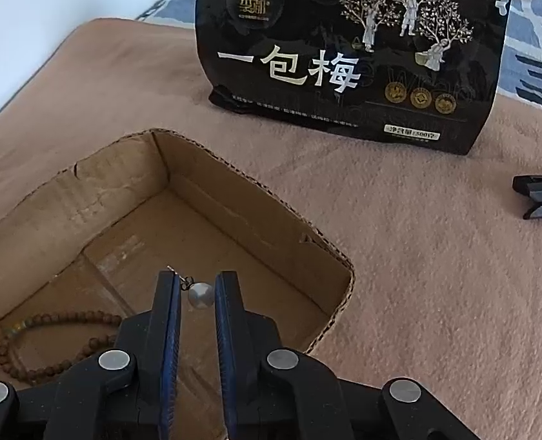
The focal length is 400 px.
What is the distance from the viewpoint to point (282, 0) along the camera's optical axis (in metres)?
0.256

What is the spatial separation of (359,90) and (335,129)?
44mm

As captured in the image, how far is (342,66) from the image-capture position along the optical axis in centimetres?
27.5

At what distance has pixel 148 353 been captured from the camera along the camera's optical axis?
83 mm

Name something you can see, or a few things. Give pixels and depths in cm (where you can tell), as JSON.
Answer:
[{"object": "pink blanket", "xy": [431, 300], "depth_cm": 23.5}, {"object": "round silver bead", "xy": [199, 295]}, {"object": "black snack bag", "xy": [354, 42], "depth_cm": 26.2}]

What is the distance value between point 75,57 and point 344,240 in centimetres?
36.9

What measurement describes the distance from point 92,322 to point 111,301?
0.73 inches

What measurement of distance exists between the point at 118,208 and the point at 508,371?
28.2 centimetres

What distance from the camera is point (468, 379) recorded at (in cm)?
20.4

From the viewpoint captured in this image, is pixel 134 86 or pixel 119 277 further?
pixel 134 86

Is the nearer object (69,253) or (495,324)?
(495,324)

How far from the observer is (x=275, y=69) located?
287 mm

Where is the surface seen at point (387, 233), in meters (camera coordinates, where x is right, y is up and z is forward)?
(0.080, -0.010, 0.265)

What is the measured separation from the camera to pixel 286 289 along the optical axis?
0.239m

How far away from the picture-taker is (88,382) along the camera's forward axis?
7.0 centimetres

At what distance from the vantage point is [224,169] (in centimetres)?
22.0

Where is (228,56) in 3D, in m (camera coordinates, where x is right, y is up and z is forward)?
(-0.031, 0.127, 0.289)

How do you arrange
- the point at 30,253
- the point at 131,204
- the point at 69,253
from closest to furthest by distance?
the point at 30,253 < the point at 69,253 < the point at 131,204
